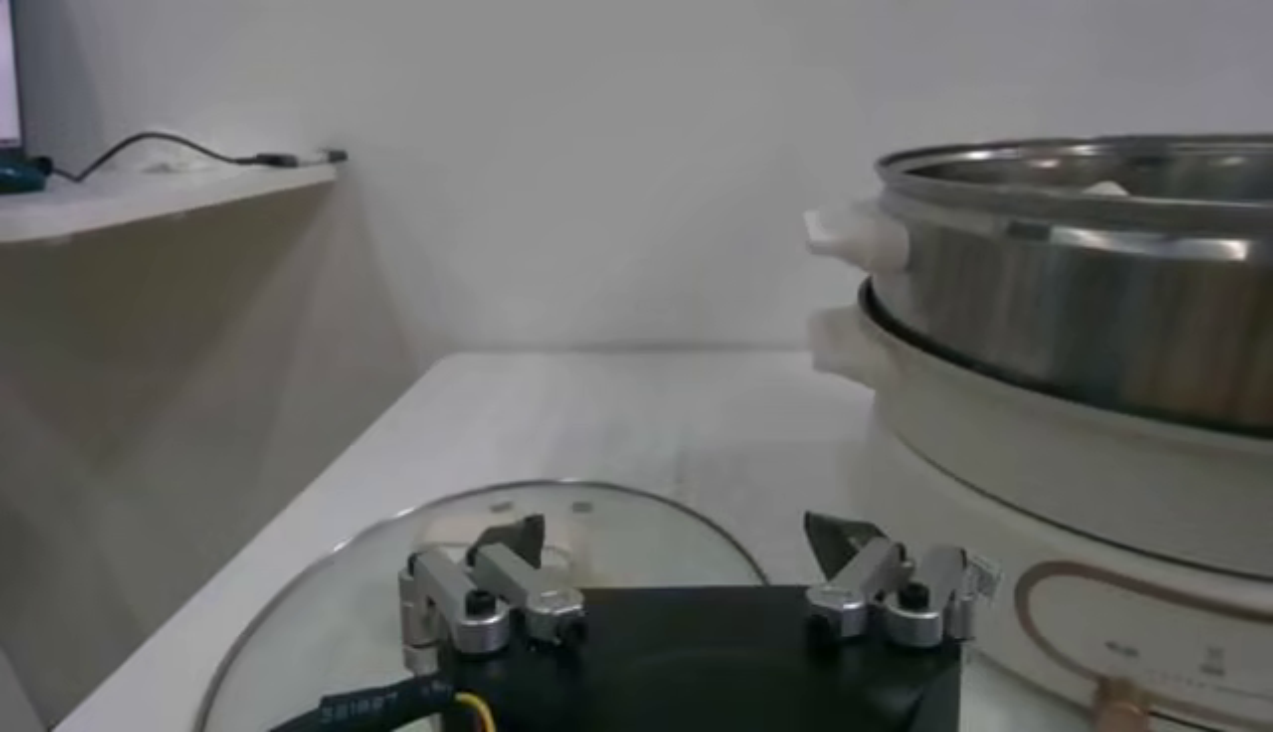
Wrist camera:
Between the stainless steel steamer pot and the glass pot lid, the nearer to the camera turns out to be the stainless steel steamer pot.
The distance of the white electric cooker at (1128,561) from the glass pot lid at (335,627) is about 366 mm.
